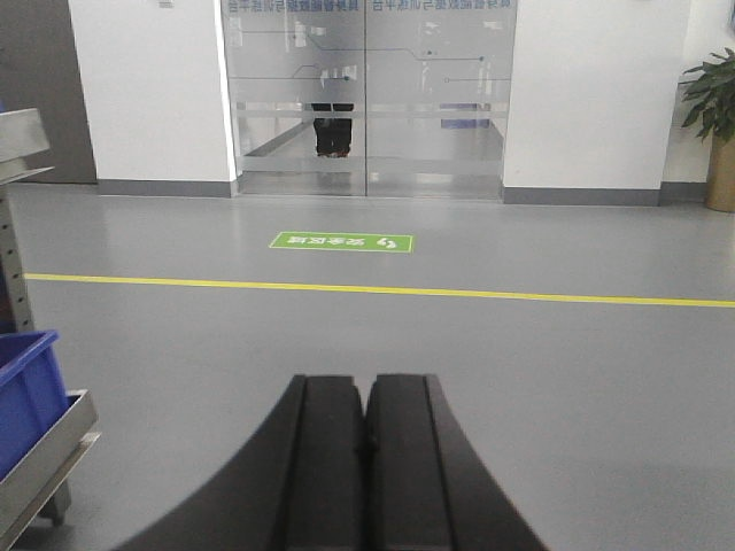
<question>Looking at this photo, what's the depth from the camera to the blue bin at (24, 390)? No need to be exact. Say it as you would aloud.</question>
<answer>Ninety-six centimetres.</answer>
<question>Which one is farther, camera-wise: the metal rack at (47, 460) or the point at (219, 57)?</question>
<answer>The point at (219, 57).</answer>
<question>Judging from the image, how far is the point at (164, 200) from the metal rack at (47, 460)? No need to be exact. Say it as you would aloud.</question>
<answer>Two hundred ninety centimetres.</answer>
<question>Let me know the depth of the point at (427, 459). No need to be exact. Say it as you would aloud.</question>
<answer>Ten centimetres.</answer>
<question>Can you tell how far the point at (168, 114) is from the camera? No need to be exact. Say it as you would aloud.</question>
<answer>Three hundred fifty-four centimetres.</answer>
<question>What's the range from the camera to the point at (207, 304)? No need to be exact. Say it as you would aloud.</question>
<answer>Two hundred twenty-four centimetres.</answer>
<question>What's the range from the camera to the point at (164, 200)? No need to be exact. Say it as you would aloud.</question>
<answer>Three hundred seventy centimetres.</answer>
